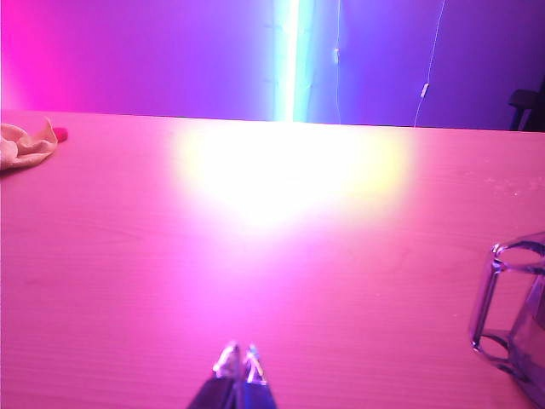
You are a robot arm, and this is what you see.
1. What's the depth of point column 211, row 66 in this frame? Roughly is fine.
approx. 177 cm
2. What's the depth to point column 170, row 322? Roughly is fine.
approx. 29 cm
3. Please report the distance between the lens and the table at column 255, row 281. Roughly is fine.
approx. 33 cm
4. Quick one: depth of the bright vertical light strip at column 288, row 60? Roughly is fine.
approx. 174 cm
